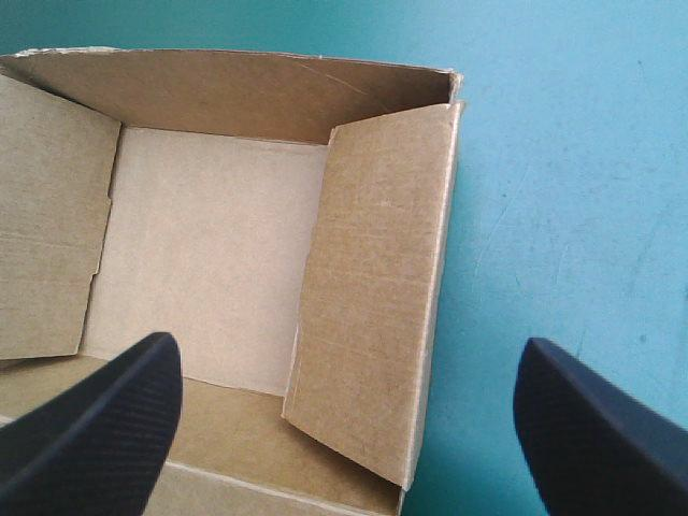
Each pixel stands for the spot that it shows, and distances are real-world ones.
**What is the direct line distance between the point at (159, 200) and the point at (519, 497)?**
31.2 centimeters

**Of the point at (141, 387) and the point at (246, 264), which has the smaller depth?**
the point at (141, 387)

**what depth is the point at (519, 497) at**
31.8 centimeters

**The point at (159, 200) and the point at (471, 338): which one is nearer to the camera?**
the point at (471, 338)

